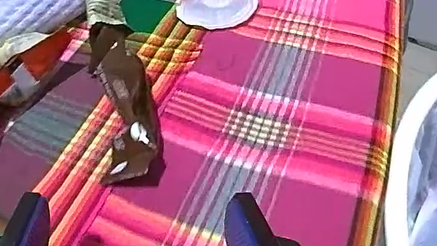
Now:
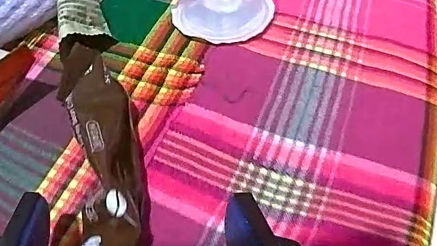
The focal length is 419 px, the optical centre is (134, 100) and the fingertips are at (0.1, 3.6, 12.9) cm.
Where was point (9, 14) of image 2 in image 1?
[46, 10]
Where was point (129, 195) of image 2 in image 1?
[148, 128]
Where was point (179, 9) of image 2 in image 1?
[182, 6]
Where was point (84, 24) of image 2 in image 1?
[107, 16]
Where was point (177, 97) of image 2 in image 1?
[182, 68]
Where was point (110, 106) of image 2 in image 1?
[131, 70]
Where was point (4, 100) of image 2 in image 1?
[46, 72]
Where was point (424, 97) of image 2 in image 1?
[380, 64]
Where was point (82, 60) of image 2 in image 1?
[109, 40]
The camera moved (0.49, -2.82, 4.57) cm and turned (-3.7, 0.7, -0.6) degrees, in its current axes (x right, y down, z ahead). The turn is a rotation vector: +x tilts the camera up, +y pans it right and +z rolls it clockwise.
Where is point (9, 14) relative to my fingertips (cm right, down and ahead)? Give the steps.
In image 1: (46, 10)
Lens distortion: small
Corrected for the turn = (46, 10) rotated by (3.7, -0.7, 0.6) degrees = (40, -20)
Shift in y = -20 - 14 = -34 px
Pixels from centre = -20 - 100 = -120 px
Depth = (focal length × move down - pixels from centre × move ahead) / shift = (419 × (-2.82) - (-120) × 4.57) / (-34) = (-1181.58 - (-548.4)) / (-34) = -633.18 / (-34) = 18.6 cm
Right of the camera ≈ -5.8 cm
Down from the camera ≈ -4.0 cm
Offset = (right, down, depth) - fingertips = (-5.8, -4.0, 18.6) - (0.1, 3.6, 12.9) = (-5.9, -7.6, 5.7) cm
Between the fingers? no
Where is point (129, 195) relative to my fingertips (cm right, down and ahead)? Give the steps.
In image 1: (148, 128)
Lens distortion: small
Corrected for the turn = (148, 128) rotated by (3.7, -0.7, 0.6) degrees = (143, 101)
Shift in y = 101 - 195 = -94 px
Pixels from centre = 101 - 100 = 1 px
Depth = (focal length × move down - pixels from centre × move ahead) / shift = (419 × (-2.82) - 1 × 4.57) / (-94) = (-1181.58 - 4.57) / (-94) = -1186.15 / (-94) = 12.6 cm
Right of the camera = (x - centre x) × depth / focal length = (129 - 134) × 12.6 / 419 = -0.2 cm
Down from the camera = (y - centre y) × depth / focal length = (195 - 100) × 12.6 / 419 = 2.9 cm
Offset = (right, down, depth) - fingertips = (-0.2, 2.9, 12.6) - (0.1, 3.6, 12.9) = (-0.3, -0.7, -0.3) cm
Between the fingers? yes
